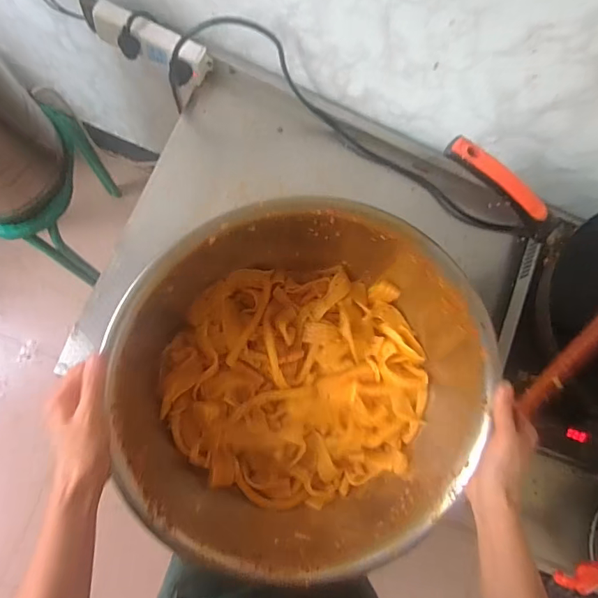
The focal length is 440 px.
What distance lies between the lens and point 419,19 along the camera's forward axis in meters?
0.566

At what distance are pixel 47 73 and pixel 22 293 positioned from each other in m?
0.593

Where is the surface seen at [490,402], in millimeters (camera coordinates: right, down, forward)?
(197, 107, 447)

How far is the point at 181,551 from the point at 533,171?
2.332 feet

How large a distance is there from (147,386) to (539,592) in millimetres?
426

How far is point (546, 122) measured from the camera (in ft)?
2.042

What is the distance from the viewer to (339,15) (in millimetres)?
608

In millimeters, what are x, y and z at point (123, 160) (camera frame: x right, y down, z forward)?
(-489, -381, 1292)

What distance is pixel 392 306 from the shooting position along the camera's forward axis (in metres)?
0.559

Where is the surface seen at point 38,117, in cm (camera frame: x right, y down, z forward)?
(-42.6, -29.2, 76.3)

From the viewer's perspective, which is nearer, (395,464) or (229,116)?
(395,464)

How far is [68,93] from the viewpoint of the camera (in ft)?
3.709

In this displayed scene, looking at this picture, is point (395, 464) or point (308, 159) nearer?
point (395, 464)

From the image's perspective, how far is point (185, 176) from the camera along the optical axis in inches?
28.98

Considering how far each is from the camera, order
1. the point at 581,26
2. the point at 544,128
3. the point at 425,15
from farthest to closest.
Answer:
the point at 544,128 → the point at 425,15 → the point at 581,26

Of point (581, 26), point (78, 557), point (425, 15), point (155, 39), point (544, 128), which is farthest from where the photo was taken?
point (155, 39)

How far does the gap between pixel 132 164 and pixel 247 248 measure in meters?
0.941

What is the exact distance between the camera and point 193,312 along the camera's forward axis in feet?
1.706

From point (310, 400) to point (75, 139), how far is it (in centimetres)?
79.5

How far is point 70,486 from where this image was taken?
36.5 cm

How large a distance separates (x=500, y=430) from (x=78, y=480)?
0.392 metres

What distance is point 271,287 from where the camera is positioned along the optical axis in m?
0.548

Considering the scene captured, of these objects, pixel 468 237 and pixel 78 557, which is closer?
pixel 78 557
